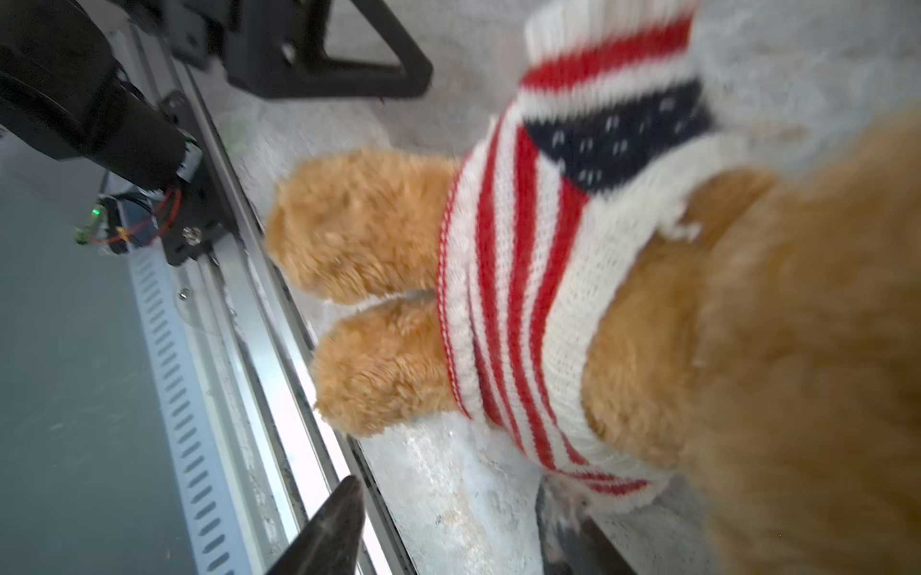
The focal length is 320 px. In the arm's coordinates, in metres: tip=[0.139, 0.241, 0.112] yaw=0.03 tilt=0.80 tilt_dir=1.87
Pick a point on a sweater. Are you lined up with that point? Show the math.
Sweater: at (523, 278)
Spot straight below the gripper: (488, 453)
Offset right in the image ≈ 0.029 m
Offset up in the image ≈ 0.054 m
Image right, in the arm's axes = (cos(yaw), sin(yaw)) = (cos(0.03), sin(0.03)) = (1.000, 0.030)
Image up, in the arm's axes = (-sin(yaw), cos(yaw)) = (-0.030, 1.000)
Move = offset right × image right + offset up × image up = 0.029 × (1.000, 0.030) + 0.054 × (-0.030, 1.000) = (0.027, 0.055) m
Target = tip + move = (0.139, 0.241) + (0.027, 0.055) = (0.166, 0.296) m
Distance to move = √(0.027² + 0.055²) = 0.061 m
Lined up (within 0.02 m)? 0.061 ≥ 0.02, so no
